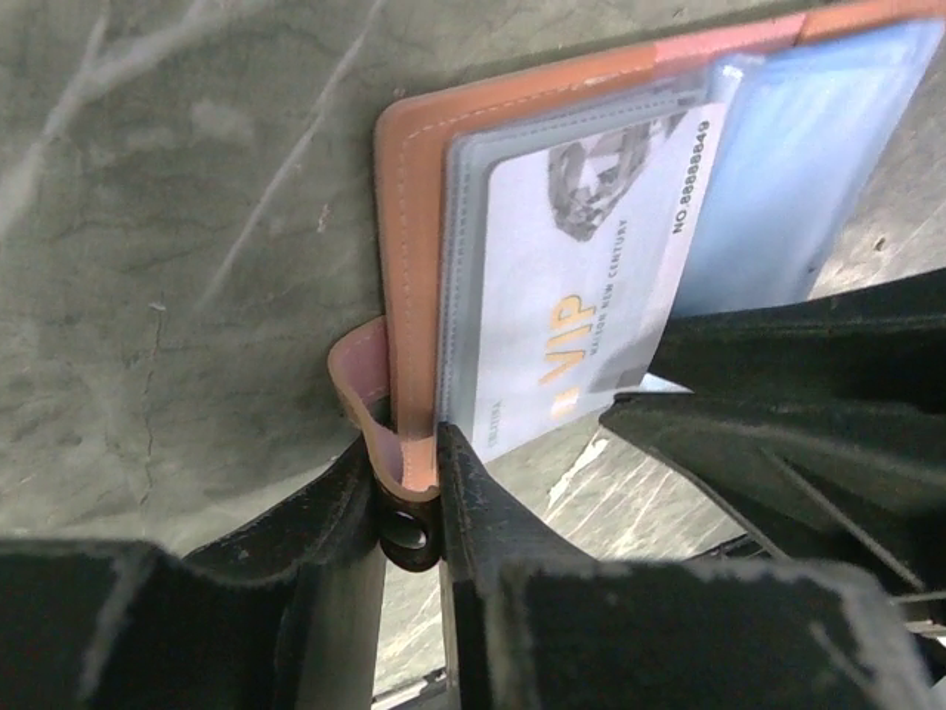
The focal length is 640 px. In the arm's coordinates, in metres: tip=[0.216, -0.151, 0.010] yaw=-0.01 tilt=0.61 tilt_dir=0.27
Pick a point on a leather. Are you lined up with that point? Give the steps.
Leather: at (382, 361)
Where the gripper would land if lowered vertically: (412, 433)
Error right in the picture ≈ -0.006 m
Error up in the picture ≈ 0.025 m
Picture right, in the arm's axes = (cos(yaw), sin(yaw)) = (cos(-0.01), sin(-0.01)) = (1.000, -0.010)
Picture up, in the arm's axes = (-sin(yaw), cos(yaw)) = (0.010, 1.000)
Move = error right · picture right + error up · picture up = -0.006 · (1.000, -0.010) + 0.025 · (0.010, 1.000) = (-0.006, 0.025) m
Goal = tip + move = (0.216, -0.151) + (-0.006, 0.025) = (0.210, -0.126) m
Length of the move = √((-0.006)² + 0.025²) = 0.026 m
Lined up (within 0.02 m)? 0.026 ≥ 0.02, so no
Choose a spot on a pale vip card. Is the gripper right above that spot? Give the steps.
Pale vip card: at (594, 200)
Where the gripper would land if lowered vertically: (412, 433)
Error right in the picture ≈ 0.037 m
Error up in the picture ≈ 0.053 m
Picture right, in the arm's axes = (cos(yaw), sin(yaw)) = (cos(-0.01), sin(-0.01)) = (1.000, -0.010)
Picture up, in the arm's axes = (-sin(yaw), cos(yaw)) = (0.010, 1.000)
Move = error right · picture right + error up · picture up = 0.037 · (1.000, -0.010) + 0.053 · (0.010, 1.000) = (0.038, 0.053) m
Goal = tip + move = (0.216, -0.151) + (0.038, 0.053) = (0.254, -0.098) m
Length of the move = √(0.038² + 0.053²) = 0.065 m
Lined up (within 0.02 m)? 0.065 ≥ 0.02, so no
